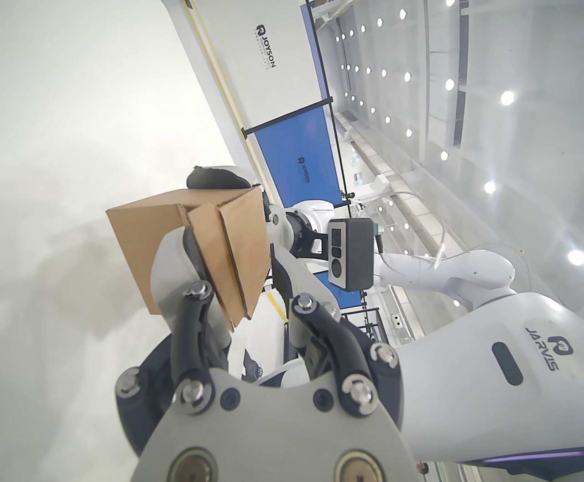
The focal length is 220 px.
Estimate depth: the point at (105, 298). Give it in cm. Just the number.
19.5
Tell me if the point at (53, 379) is beyond 6 centimeters from the camera. Answer yes or no.
Yes.
When you look at this photo, can you tell me which of the two, the point at (61, 285) or the point at (130, 145), is positioned farther away from the camera that took it?
point at (130, 145)
What distance is there between the point at (286, 86) and the point at (254, 28)? Give it in cm. Just the number.
61.5
